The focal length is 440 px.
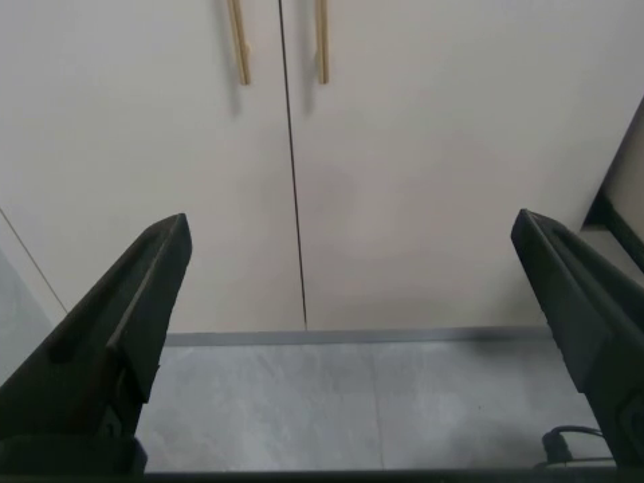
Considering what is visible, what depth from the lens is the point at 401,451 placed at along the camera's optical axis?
0.66 m

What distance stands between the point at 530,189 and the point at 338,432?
0.47 m

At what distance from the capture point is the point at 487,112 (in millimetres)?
476

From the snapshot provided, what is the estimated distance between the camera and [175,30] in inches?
16.15

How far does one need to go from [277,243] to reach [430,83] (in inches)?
11.02

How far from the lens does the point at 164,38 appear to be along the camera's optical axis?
0.41 metres

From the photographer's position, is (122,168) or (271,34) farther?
(122,168)

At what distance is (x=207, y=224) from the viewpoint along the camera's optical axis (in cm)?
56.5

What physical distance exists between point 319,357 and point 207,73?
532 millimetres

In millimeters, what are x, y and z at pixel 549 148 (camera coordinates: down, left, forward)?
(-111, -270, 508)

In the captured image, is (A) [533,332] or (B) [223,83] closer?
(B) [223,83]

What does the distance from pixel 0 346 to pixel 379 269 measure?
1.749 ft

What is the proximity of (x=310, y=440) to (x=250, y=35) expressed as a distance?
0.58m

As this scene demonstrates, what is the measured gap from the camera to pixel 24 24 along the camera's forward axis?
0.40 meters

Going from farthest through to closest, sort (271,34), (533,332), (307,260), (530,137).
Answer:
(533,332) > (307,260) > (530,137) > (271,34)

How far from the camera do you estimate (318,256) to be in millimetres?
610

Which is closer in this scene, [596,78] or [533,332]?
[596,78]

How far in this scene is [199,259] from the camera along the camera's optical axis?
60.5 centimetres

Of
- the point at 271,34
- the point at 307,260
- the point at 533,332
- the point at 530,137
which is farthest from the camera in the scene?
the point at 533,332

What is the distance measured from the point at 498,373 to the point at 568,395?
0.388 feet

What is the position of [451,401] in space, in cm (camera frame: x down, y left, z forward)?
(27.3, -21.8, 72.1)

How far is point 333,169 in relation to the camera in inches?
20.44

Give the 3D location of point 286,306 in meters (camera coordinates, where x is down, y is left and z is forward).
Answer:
(0.103, 0.058, 0.676)
